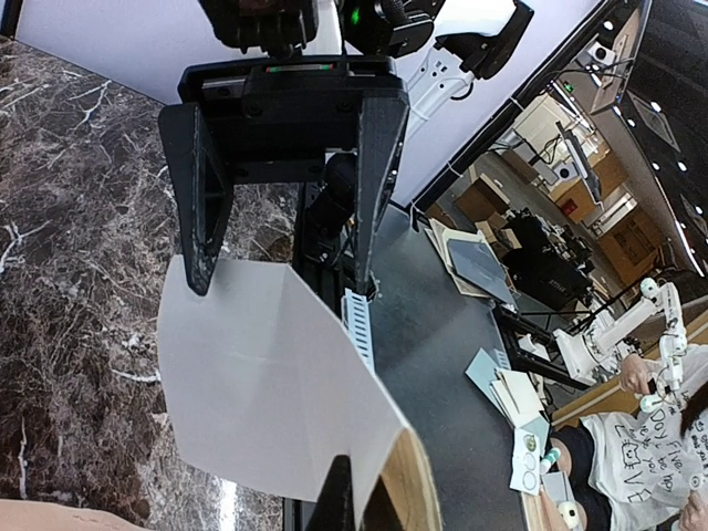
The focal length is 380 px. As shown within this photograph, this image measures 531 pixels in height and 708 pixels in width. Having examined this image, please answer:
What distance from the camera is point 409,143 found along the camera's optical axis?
75.3 centimetres

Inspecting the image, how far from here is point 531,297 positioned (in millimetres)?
3457

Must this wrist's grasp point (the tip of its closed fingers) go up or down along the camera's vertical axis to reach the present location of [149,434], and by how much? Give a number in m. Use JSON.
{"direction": "down", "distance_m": 0.090}

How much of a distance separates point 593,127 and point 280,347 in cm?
541.8

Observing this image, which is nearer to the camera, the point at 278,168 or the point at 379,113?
the point at 379,113

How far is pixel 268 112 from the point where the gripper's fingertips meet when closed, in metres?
0.143

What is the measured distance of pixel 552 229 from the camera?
3507 mm

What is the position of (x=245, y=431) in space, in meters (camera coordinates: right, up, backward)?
(-0.047, -0.079, -0.166)

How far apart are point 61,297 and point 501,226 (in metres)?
3.762

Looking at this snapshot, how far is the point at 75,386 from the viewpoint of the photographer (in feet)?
0.849

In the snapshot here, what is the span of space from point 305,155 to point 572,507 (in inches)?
27.44

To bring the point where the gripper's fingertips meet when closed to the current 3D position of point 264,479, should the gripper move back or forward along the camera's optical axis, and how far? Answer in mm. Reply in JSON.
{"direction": "forward", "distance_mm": 80}

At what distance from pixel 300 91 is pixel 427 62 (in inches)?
14.65

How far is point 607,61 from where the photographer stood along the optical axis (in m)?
0.550

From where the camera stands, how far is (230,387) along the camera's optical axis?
0.528 feet

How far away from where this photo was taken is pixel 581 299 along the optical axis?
3565 millimetres

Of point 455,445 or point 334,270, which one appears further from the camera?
point 334,270

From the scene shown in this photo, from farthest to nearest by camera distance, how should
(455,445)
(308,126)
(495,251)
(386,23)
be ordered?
(495,251)
(455,445)
(386,23)
(308,126)

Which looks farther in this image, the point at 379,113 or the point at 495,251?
the point at 495,251

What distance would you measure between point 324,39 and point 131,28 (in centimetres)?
62.4

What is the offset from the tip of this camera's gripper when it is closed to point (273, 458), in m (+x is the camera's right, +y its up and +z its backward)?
(-0.037, -0.038, -0.073)

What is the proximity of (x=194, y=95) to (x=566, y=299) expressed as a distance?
13.659ft

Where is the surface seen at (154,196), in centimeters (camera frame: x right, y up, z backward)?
(-24.9, 9.3, -45.0)

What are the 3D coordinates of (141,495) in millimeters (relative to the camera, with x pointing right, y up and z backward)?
(-164, -184, -238)

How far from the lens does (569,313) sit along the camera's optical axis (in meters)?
3.624

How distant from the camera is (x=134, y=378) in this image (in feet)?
0.982

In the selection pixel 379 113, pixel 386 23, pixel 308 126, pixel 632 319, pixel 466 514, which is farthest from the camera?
pixel 632 319
